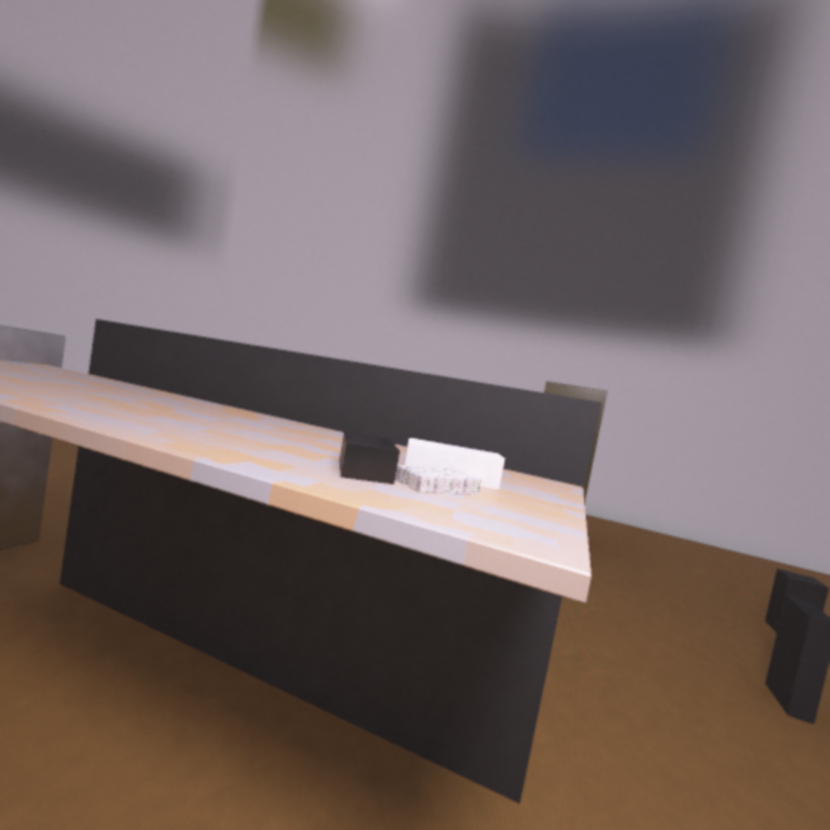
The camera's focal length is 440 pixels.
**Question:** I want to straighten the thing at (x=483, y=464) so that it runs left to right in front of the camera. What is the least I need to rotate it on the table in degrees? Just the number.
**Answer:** 0

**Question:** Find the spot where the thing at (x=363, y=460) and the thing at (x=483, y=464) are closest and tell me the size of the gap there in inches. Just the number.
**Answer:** 1.2

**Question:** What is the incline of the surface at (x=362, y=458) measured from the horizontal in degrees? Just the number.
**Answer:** 90

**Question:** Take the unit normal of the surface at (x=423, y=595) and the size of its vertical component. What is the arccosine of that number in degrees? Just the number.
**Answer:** 90

